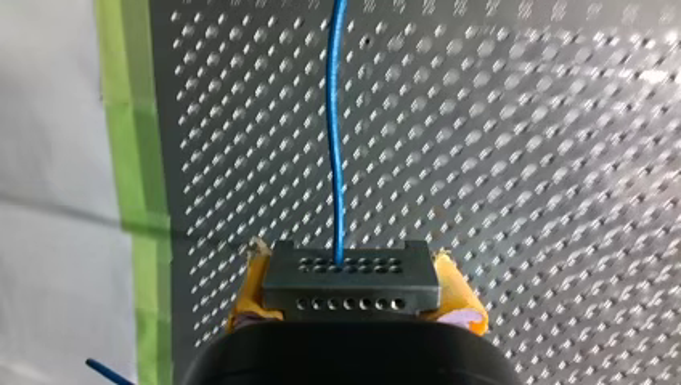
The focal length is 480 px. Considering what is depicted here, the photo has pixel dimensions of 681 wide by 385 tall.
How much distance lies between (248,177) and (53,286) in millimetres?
278

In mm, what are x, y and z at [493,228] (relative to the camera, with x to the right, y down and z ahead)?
(111, 17, 355)

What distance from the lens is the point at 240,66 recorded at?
369 mm

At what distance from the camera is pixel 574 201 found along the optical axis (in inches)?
13.14

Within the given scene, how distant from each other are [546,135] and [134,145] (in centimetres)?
33.0

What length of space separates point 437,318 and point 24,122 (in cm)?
46.7

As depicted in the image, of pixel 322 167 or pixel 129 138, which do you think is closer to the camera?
pixel 322 167

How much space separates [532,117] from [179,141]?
275 mm

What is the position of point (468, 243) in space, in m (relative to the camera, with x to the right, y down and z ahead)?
(0.095, 0.028, 0.364)

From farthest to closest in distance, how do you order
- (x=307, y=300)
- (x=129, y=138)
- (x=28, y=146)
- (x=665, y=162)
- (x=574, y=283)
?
1. (x=28, y=146)
2. (x=129, y=138)
3. (x=574, y=283)
4. (x=665, y=162)
5. (x=307, y=300)

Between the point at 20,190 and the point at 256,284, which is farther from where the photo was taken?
the point at 20,190

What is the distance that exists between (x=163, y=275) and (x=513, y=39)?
0.36m

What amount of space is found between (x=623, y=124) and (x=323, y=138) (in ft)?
0.67

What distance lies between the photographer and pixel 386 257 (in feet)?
0.40

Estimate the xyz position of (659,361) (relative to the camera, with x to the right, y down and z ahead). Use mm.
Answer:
(232, 114, 355)

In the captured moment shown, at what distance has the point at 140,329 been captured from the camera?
490mm

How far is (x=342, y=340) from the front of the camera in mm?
79

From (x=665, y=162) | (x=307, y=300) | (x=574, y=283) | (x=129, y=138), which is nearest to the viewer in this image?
(x=307, y=300)

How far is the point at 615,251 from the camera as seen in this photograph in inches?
13.26

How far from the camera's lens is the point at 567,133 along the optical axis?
1.053ft

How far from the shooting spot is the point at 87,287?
498mm

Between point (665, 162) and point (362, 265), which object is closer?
point (362, 265)

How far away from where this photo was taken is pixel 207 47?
371 millimetres
